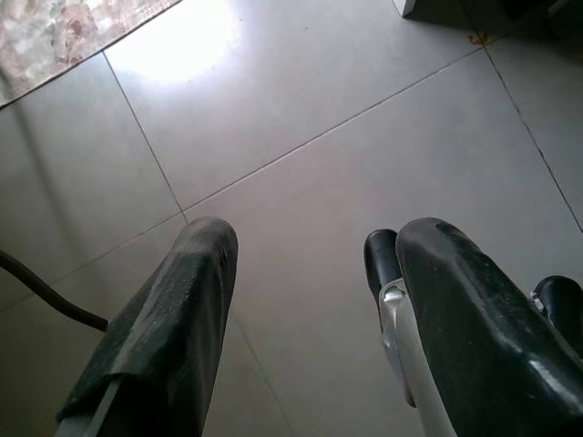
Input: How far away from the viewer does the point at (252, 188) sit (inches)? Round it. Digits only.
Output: 26
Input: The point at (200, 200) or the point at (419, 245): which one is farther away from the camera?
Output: point at (200, 200)
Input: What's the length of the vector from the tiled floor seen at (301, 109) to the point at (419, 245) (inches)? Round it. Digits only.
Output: 24
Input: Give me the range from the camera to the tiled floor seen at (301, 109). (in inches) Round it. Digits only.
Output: 26
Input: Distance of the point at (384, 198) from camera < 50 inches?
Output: yes
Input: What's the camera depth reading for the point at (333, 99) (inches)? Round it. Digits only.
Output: 25
